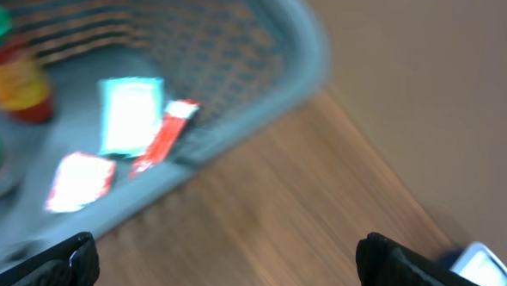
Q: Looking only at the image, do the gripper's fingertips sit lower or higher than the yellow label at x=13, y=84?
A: lower
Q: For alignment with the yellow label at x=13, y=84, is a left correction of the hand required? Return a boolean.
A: true
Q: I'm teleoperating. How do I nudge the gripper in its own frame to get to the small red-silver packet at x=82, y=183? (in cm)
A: 19 to the left, 12 down and 23 forward
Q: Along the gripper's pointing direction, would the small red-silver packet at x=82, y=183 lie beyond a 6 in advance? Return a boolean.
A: true
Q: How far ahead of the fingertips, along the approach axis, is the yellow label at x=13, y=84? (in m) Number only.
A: 0.23
